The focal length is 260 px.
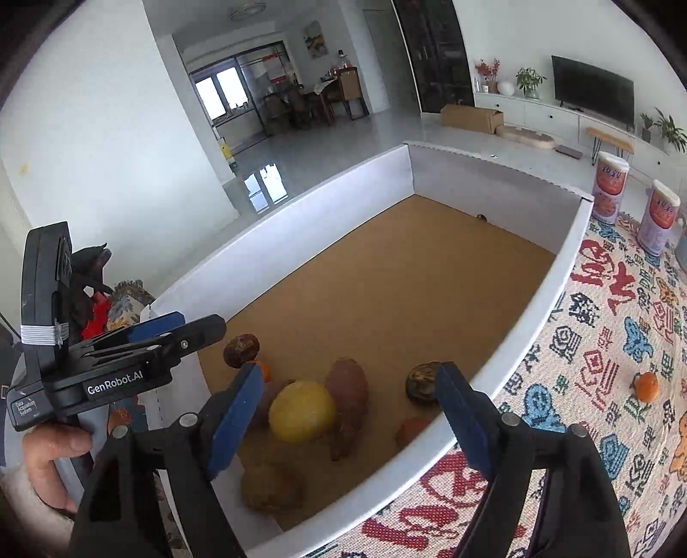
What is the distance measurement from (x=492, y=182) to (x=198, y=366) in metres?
0.460

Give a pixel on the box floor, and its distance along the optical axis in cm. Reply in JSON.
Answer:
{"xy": [408, 275], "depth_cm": 31.1}

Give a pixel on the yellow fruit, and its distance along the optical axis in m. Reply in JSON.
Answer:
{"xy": [303, 411], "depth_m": 0.176}

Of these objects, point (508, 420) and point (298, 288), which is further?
point (298, 288)

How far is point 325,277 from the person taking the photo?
34.7cm

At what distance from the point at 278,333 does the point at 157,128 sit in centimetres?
179.9

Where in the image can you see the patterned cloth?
(601,369)

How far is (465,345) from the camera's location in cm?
23.2

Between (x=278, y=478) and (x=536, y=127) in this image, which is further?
(x=536, y=127)

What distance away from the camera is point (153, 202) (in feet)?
4.495

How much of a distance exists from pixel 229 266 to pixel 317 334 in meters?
0.139

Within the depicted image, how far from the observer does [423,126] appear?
2.450 m

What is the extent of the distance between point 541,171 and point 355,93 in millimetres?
3063

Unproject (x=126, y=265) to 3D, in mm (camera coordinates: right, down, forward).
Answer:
(-1617, -221, 1426)

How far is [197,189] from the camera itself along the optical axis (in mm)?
1561

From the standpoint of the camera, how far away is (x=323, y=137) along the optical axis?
301.1cm

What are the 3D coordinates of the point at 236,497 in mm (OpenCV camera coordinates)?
(-95, 174, 163)

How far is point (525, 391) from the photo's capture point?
188 millimetres

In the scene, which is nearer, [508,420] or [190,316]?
[508,420]

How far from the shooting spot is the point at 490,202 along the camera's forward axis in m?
0.314

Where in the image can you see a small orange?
[646,385]
